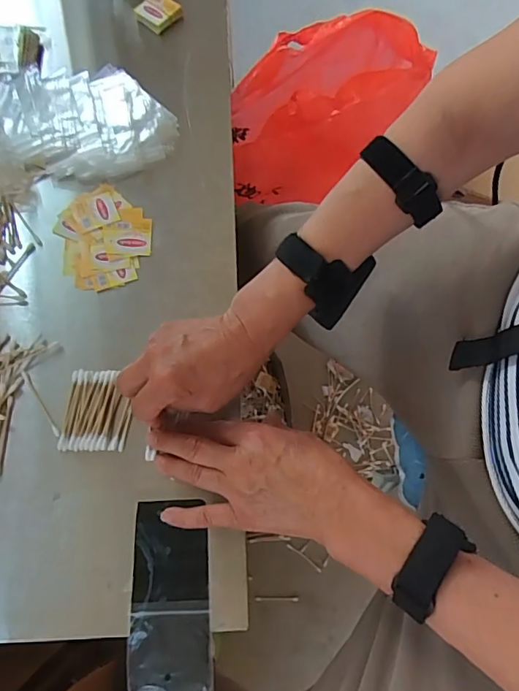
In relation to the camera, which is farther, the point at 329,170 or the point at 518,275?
the point at 329,170

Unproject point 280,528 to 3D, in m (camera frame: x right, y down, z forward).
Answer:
(0.015, 0.136, 0.367)

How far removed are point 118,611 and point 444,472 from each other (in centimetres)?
28.4

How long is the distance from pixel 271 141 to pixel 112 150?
420 mm

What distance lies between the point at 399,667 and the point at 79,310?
1.321 ft

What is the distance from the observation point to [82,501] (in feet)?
1.397

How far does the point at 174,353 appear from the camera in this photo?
37.9cm

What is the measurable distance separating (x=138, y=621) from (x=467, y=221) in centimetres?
44.6

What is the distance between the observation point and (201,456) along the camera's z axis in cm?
39.1

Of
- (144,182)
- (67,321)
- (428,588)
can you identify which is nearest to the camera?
(428,588)

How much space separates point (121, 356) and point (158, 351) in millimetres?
98

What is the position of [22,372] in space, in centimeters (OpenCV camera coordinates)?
(-21.8, 2.4, 45.3)

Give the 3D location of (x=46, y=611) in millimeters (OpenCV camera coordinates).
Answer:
(-171, 213, 396)

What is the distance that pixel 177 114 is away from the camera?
1.827ft

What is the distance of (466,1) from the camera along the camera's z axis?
53.59 inches

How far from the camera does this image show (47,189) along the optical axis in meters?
0.523

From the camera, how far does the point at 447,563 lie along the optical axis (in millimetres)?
300

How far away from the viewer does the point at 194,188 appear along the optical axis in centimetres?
53.3

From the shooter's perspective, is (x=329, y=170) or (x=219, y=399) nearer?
(x=219, y=399)

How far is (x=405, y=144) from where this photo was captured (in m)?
0.332

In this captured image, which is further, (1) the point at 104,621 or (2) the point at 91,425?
(2) the point at 91,425

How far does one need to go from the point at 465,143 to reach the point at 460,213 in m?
0.157

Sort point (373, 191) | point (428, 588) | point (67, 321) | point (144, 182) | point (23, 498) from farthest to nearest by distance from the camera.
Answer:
1. point (144, 182)
2. point (67, 321)
3. point (23, 498)
4. point (373, 191)
5. point (428, 588)
